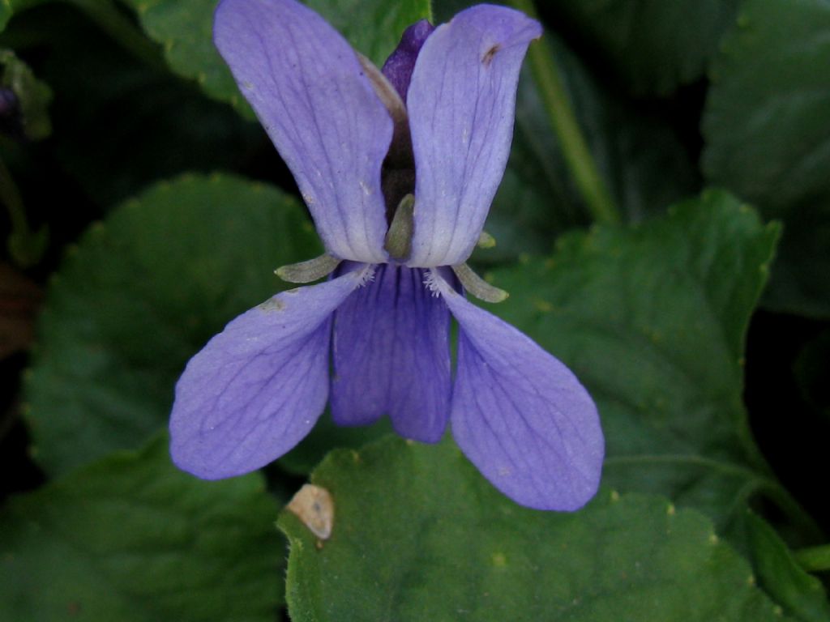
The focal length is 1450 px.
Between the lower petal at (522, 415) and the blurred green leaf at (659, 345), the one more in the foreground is the lower petal.
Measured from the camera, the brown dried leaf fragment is 8.1 cm away.
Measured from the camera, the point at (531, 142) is 11.7 cm away.
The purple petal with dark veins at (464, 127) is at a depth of 6.8 cm.
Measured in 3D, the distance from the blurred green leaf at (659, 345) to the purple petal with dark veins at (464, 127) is 3.4 cm.
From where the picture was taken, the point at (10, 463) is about 11.4 cm away.
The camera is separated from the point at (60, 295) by 10.5 cm.
